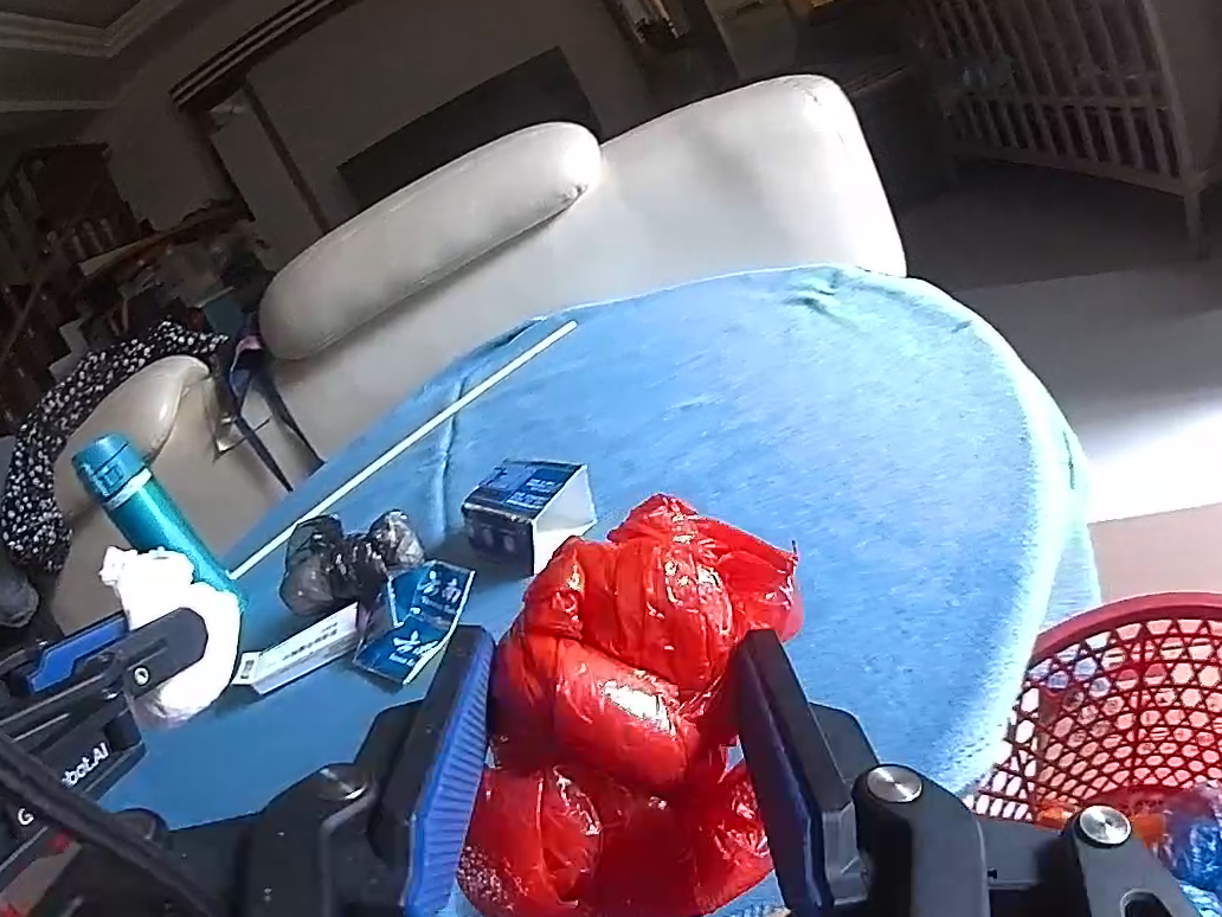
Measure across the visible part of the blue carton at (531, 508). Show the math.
Actual size: about 9.2 cm
Edge pixels: (484, 554), (578, 464)
Size in pixels = sqrt((578 - 484)^2 + (554 - 464)^2) = 130 px
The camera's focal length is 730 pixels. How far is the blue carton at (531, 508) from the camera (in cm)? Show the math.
Distance from the camera = focal length * actual size / size in pixels = 730 * 9.2 / 130 = 51.7 cm
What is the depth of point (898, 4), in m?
2.047
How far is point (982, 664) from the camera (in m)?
0.258
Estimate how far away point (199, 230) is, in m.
3.479
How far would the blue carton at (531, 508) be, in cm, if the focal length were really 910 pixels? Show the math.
Distance from the camera = focal length * actual size / size in pixels = 910 * 9.2 / 130 = 64.4 cm
